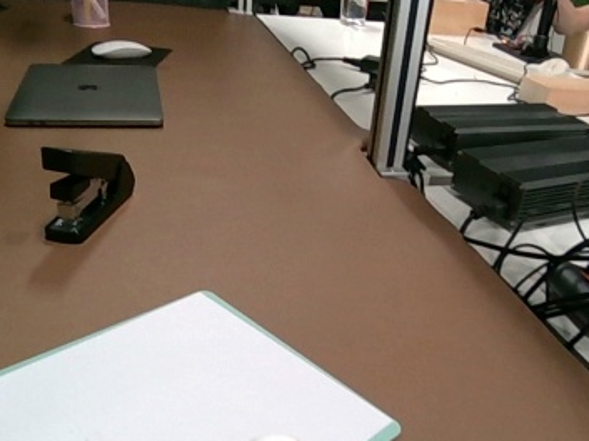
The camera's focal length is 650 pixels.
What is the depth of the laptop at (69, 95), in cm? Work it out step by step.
Real size ~ 20.9 cm
Endpoints: (15, 95), (159, 95)
Size in pixels = 159 - 15 = 144 px
Depth = focal length * real size / size in pixels = 650 * 20.9 / 144 = 94.3 cm
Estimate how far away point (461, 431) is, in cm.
44.2
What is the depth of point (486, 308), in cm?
58.4
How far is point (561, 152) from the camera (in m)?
0.84
